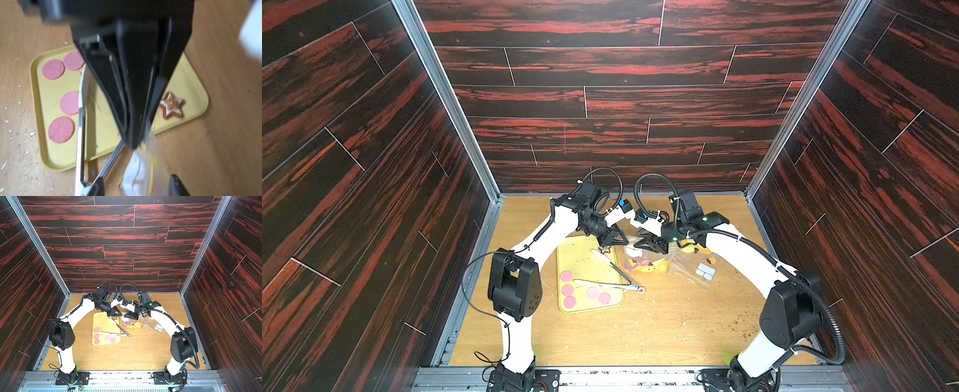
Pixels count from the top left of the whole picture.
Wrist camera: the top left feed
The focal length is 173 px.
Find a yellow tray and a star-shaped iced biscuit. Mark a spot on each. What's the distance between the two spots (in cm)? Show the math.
Yellow tray: at (190, 83), depth: about 34.9 cm
Star-shaped iced biscuit: at (171, 104), depth: about 31.8 cm
Offset in the image plane: about 5.7 cm
Depth offset = 34.9 - 31.8 = 3.1 cm
Total distance = sqrt(offset in the image plane^2 + depth offset^2) = sqrt(5.7^2 + 3.1^2) = 6.5 cm
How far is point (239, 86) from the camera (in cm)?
35.3
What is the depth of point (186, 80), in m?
0.352
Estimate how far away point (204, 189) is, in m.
0.272
